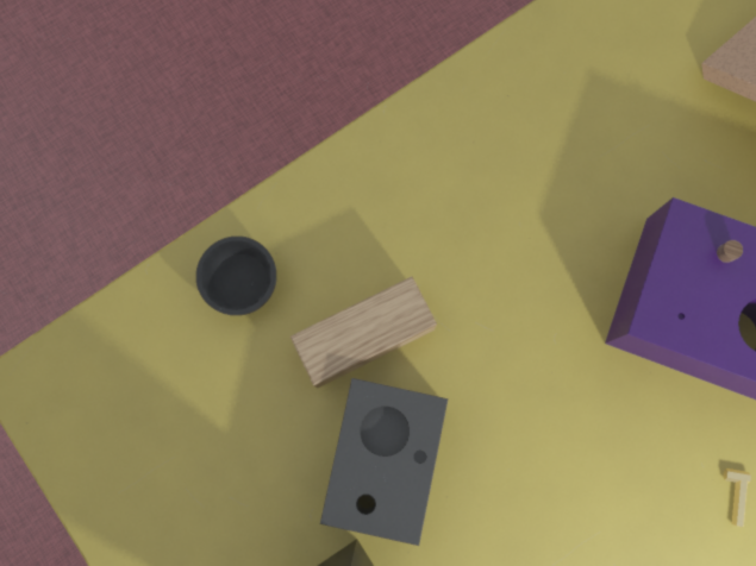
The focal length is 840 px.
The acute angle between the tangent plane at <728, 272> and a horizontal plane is 0 degrees.
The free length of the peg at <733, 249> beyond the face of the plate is 0.5 in.
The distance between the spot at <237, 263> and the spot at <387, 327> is 5.3 in.
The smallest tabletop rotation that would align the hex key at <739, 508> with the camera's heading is 11 degrees.
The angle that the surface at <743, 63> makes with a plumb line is 55 degrees.
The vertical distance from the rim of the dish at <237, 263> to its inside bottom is 0.8 in.
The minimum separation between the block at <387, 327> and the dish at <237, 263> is 1.3 in.
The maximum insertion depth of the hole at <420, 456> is 0.2 in.
